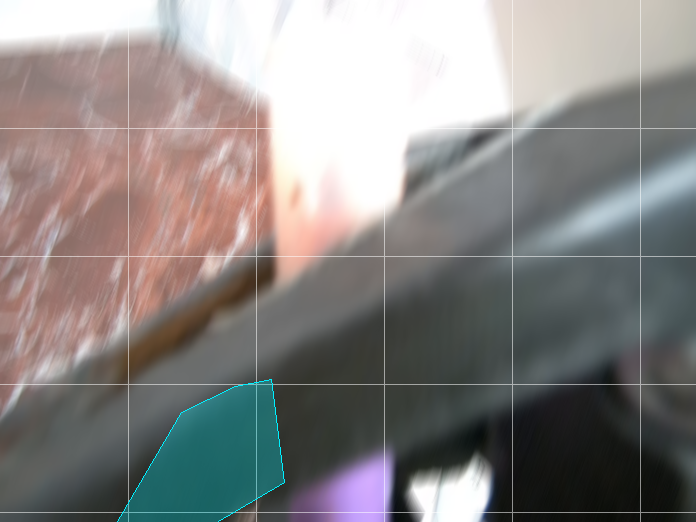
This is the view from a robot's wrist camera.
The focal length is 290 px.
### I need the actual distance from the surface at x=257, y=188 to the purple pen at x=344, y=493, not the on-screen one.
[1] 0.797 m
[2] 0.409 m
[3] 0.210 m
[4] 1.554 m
2

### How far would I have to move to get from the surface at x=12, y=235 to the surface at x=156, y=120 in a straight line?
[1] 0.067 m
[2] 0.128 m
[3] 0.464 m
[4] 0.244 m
4

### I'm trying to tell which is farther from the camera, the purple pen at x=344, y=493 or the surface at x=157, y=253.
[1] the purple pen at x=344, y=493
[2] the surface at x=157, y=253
2

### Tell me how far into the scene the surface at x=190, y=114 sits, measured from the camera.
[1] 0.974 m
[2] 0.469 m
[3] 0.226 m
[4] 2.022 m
2

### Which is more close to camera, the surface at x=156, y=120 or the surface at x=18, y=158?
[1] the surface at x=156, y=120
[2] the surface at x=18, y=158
2

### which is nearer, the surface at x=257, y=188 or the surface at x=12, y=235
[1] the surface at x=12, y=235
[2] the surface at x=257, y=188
1

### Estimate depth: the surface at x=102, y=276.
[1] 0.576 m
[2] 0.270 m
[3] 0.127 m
2

